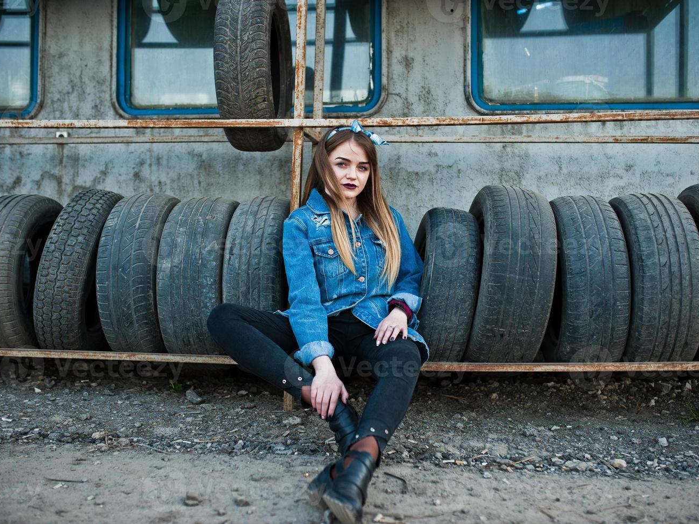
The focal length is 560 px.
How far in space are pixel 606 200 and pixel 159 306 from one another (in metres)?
2.96

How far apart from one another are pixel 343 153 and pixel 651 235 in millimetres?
1392

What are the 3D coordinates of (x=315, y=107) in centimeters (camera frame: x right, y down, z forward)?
(-18, -84, 304)

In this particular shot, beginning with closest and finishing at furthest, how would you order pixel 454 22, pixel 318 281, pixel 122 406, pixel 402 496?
1. pixel 402 496
2. pixel 318 281
3. pixel 122 406
4. pixel 454 22

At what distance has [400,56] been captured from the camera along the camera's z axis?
153 inches

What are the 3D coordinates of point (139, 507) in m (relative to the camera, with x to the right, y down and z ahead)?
(-0.66, 0.77, 1.75)

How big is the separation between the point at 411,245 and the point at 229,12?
61.6 inches

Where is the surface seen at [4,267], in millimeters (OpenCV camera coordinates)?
(-1699, 25, 2726)

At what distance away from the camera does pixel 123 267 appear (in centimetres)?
258

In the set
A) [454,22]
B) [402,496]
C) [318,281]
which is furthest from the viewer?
[454,22]

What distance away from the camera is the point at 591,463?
2.17m

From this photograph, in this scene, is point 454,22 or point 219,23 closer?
point 219,23

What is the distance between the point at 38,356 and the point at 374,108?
8.44 ft

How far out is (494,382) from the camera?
3117mm

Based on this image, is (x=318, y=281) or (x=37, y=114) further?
(x=37, y=114)

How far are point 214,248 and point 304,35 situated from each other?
1173 mm

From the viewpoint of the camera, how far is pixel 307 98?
3.93 metres

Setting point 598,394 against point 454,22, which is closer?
point 598,394

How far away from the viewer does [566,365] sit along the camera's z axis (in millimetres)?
2457

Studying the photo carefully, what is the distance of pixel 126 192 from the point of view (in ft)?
13.2

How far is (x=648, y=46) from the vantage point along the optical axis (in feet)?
12.5

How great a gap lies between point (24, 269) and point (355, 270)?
1.92m

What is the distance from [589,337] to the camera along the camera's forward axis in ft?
7.95
